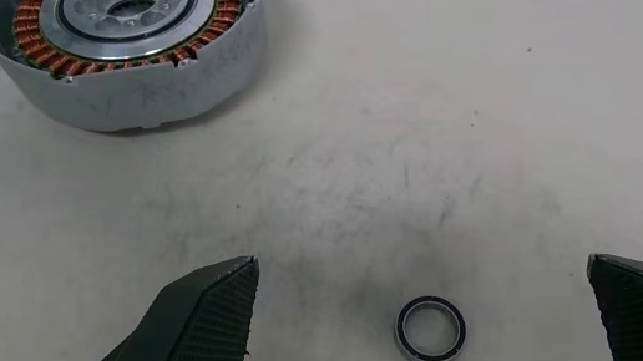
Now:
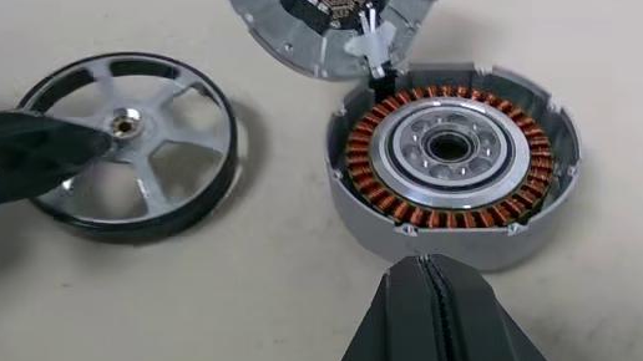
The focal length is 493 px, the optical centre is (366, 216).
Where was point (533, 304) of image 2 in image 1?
[236, 144]
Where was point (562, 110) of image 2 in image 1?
out of view
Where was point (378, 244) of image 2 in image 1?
[62, 112]
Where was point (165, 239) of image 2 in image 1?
out of view
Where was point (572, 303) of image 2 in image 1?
[274, 136]
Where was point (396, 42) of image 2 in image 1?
out of view
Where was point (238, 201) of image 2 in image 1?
out of view
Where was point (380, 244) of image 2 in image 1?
[64, 111]
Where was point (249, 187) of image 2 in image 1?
out of view
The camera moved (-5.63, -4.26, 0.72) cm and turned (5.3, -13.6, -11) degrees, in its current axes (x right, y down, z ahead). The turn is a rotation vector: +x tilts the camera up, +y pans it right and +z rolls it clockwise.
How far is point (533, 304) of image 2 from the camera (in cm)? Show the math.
Same point in image 1: (236, 144)
Lens distortion: small
With the camera's turn undone = (236, 144) rotated by (-5.3, 13.6, 11) degrees = (367, 180)
Disparity in x = 367 - 533 = -166 px
Pixels from centre = 367 - 366 = 1 px
Depth = (focal length × move right - pixels from centre × move ahead) / disparity = (493 × (-5.63) - 1 × 0.72) / (-166) = (-2775.59 - 0.72) / (-166) = -2776.31 / (-166) = 16.7 cm
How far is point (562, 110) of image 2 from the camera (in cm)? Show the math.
Same point in image 1: out of view, so can't triangulate
Estimated depth ≈ 18.4 cm
